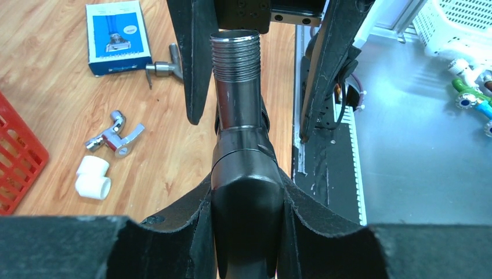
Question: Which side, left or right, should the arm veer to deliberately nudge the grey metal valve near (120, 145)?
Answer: Left.

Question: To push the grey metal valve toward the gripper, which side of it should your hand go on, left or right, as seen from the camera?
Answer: Left.

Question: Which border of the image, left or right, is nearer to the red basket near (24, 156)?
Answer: Left.

